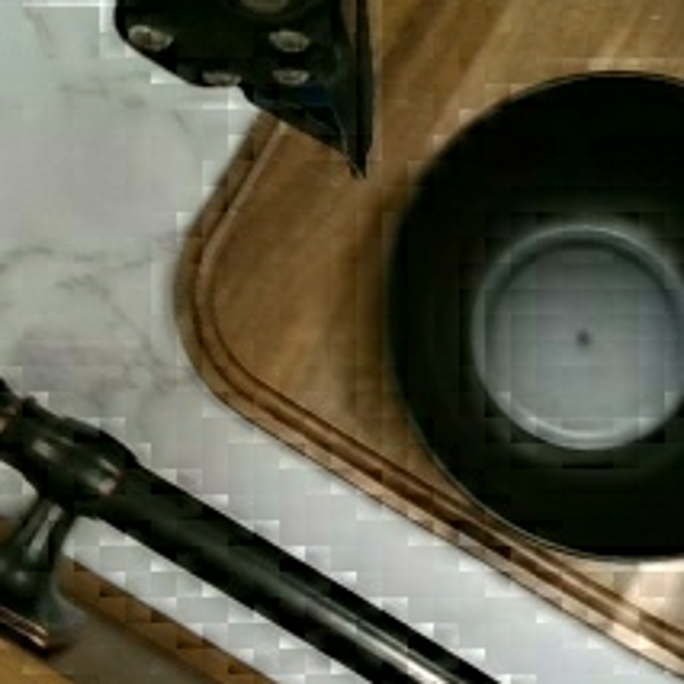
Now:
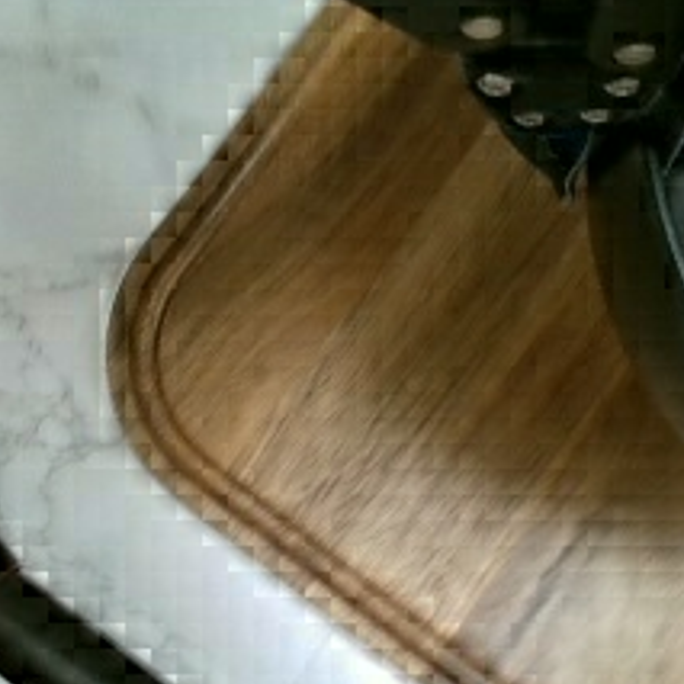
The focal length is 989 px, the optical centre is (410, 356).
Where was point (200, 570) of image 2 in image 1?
[263, 470]
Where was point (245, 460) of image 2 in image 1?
[291, 380]
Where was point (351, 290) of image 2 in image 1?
[356, 242]
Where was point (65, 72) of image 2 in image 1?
[116, 95]
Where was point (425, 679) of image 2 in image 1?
[443, 535]
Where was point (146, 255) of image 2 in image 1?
[195, 231]
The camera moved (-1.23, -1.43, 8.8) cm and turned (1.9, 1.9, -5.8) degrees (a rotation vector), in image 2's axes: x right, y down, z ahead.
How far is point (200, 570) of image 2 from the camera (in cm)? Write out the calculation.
Match in image 1: (263, 470)
Lens distortion: small
Corrected for the turn = (263, 470) rotated by (-1.9, -1.9, 5.8) degrees = (216, 487)
Disparity in y = 487 - 570 = -83 px
Pixels from centre = 487 - 356 = 131 px
Depth = (focal length × move down - pixels from centre × move ahead) / disparity = (989 × (-1.43) - 131 × 8.8) / (-83) = (-1414.27 - 1152.8) / (-83) = -2567.07 / (-83) = 30.9 cm
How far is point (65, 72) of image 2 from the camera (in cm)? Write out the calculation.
Match in image 1: (116, 95)
Lens distortion: small
Corrected for the turn = (116, 95) rotated by (-1.9, -1.9, 5.8) degrees = (109, 97)
Disparity in x = 109 - 65 = 44 px
Pixels from centre = 109 - 410 = -301 px
Depth = (focal length × move right - pixels from centre × move ahead) / disparity = (989 × (-1.23) - (-301) × 8.8) / 44 = (-1216.47 - (-2648.8)) / 44 = 1432.33 / 44 = 32.6 cm
